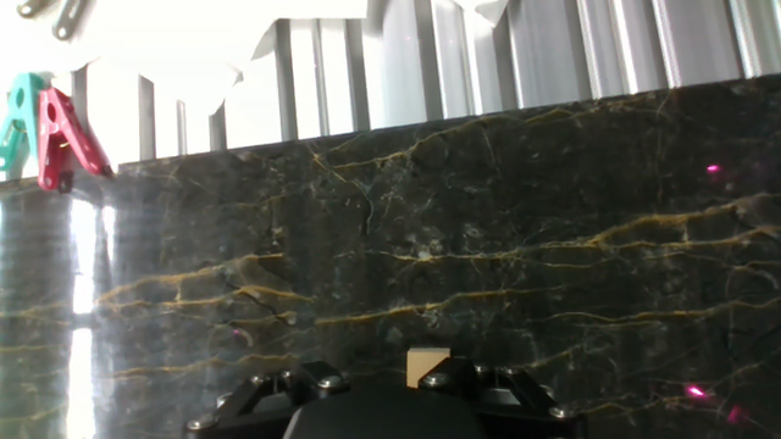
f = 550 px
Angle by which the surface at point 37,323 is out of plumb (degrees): 90
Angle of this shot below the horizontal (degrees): 79
